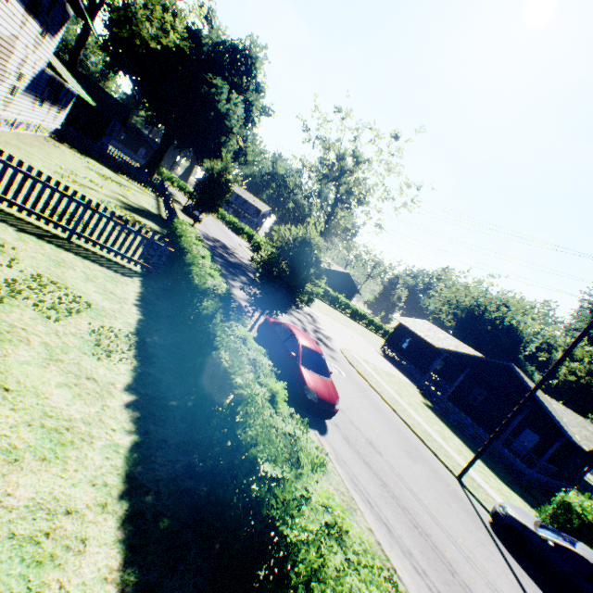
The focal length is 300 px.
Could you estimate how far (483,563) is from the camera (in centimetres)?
836

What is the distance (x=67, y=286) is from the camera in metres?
7.69

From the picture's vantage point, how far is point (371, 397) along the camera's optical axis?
1616cm

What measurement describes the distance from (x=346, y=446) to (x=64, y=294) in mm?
9075

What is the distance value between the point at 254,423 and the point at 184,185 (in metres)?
73.5

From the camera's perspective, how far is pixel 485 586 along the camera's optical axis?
746 cm

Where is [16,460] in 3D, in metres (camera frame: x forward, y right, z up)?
(3.72, -3.52, -2.05)

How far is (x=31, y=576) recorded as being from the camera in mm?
2955

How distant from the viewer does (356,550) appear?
3545 mm

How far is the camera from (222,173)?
2656 centimetres

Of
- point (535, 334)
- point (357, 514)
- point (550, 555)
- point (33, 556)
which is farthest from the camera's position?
point (535, 334)

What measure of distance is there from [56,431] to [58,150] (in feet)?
89.1

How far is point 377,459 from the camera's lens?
10047mm

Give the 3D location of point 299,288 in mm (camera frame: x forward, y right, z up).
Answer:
(11227, 123, 298)

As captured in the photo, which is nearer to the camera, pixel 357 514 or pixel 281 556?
pixel 281 556

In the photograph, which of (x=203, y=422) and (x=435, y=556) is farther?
(x=435, y=556)

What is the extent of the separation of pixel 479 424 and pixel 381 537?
2475 cm

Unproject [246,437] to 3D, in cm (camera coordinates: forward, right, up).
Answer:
(440, -75, -210)

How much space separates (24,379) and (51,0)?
2043 centimetres

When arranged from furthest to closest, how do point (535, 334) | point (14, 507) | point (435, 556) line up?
point (535, 334) → point (435, 556) → point (14, 507)

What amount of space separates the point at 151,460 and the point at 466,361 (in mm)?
28123

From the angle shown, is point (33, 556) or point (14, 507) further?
point (14, 507)

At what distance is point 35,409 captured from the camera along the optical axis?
4430 millimetres
